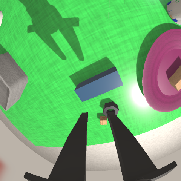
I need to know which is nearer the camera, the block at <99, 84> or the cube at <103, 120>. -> the block
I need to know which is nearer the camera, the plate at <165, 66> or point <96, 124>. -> the plate at <165, 66>
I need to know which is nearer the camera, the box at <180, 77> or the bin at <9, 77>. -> the box
